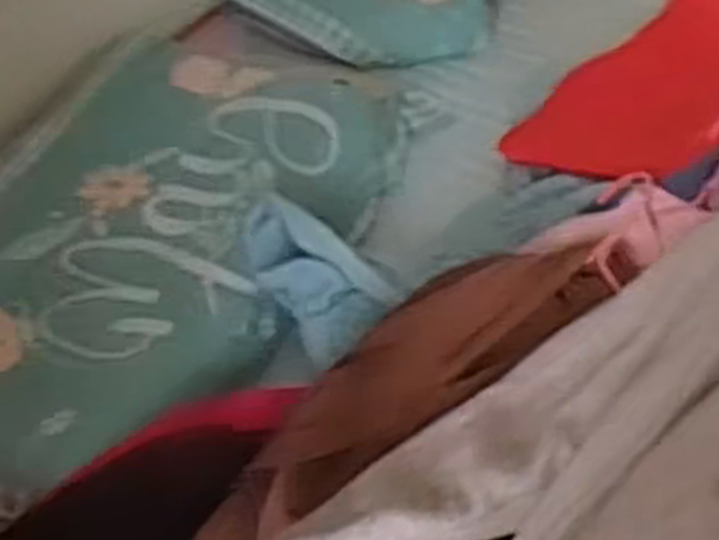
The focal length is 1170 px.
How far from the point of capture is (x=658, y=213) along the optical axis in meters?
1.009

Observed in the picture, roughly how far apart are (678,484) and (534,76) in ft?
3.008

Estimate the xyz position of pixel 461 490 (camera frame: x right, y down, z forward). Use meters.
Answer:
(0.075, 0.151, 0.843)

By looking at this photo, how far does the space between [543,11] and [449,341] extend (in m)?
0.704

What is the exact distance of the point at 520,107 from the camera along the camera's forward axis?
1.501m

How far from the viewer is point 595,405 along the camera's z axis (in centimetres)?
82.8

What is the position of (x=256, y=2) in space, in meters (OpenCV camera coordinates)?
(-0.134, -0.358, 1.572)

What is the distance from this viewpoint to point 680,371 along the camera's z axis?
30.89 inches

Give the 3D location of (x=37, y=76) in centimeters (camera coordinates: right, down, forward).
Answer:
(-43.6, -27.2, 168.9)

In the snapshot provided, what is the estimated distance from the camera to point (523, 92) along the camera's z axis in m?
1.520

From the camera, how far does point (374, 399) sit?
1032mm

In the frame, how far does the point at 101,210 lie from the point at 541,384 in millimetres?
631

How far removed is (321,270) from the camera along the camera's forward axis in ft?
4.202

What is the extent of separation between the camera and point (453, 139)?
1.462 meters

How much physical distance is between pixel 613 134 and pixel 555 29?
10.33 inches

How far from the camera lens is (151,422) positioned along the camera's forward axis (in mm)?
1216

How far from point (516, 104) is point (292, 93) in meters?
0.292

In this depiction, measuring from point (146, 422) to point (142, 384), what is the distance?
37 millimetres
